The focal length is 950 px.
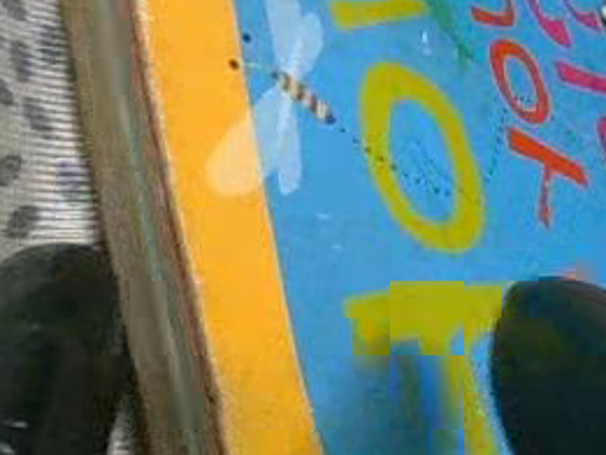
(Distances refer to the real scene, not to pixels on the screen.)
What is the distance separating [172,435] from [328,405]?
1.9cm

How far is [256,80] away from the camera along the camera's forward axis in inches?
4.56

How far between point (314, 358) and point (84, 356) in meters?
0.03

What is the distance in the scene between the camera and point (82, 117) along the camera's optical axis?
0.11 m

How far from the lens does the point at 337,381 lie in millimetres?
109

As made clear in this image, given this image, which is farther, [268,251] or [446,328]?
[446,328]

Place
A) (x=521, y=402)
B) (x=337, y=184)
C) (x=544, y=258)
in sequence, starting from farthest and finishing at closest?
(x=544, y=258) → (x=337, y=184) → (x=521, y=402)

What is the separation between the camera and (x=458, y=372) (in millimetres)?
130

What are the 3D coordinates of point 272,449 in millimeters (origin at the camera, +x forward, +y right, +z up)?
(98, -3, -23)

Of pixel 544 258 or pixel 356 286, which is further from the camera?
pixel 544 258

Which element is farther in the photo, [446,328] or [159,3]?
[446,328]

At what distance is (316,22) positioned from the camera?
5.06 inches

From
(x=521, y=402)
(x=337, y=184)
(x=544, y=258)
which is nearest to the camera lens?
(x=521, y=402)

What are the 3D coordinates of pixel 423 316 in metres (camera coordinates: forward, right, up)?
(0.127, 0.016, -0.012)

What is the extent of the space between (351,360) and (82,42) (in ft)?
0.16

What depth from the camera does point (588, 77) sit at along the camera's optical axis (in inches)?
7.92

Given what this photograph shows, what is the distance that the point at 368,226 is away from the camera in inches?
4.87

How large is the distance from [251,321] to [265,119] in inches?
1.05

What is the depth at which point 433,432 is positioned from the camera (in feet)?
0.40

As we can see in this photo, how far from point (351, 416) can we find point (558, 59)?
0.11 meters

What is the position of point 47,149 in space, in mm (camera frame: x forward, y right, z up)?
(102, -28, 9)

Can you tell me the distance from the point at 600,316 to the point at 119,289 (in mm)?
50

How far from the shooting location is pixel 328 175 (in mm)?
121
